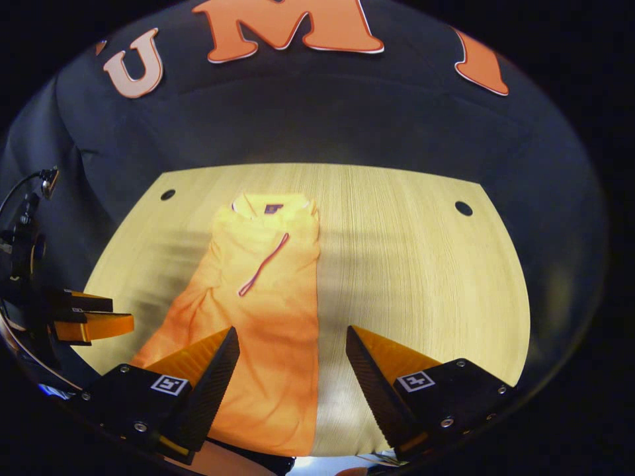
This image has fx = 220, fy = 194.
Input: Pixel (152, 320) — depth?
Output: About 281 mm from the camera.
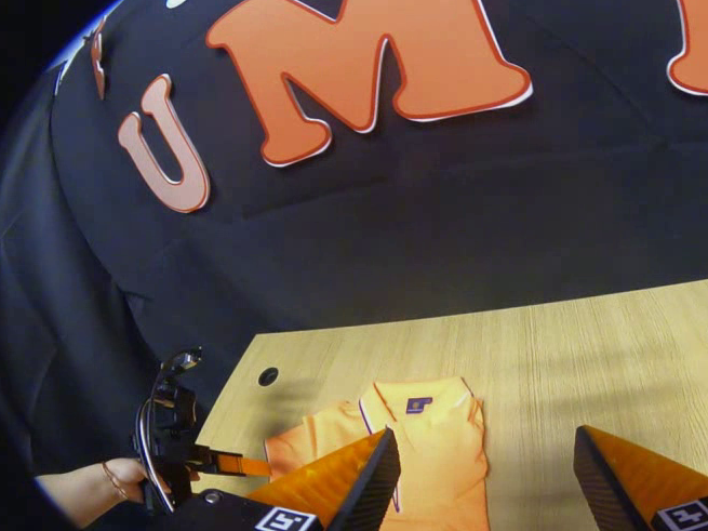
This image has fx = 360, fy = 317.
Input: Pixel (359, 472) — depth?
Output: About 107 mm from the camera.
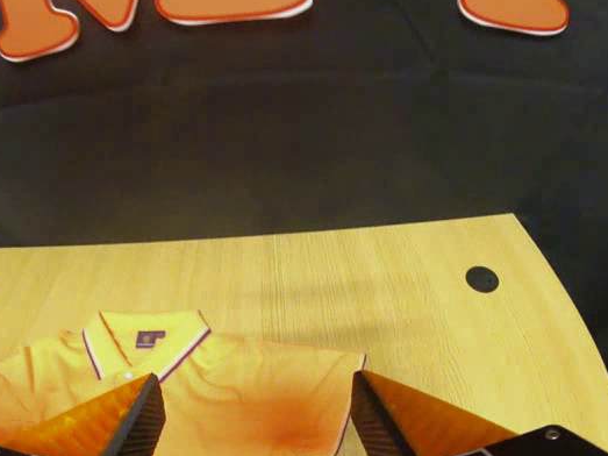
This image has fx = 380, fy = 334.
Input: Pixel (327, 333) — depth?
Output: About 458 mm from the camera.
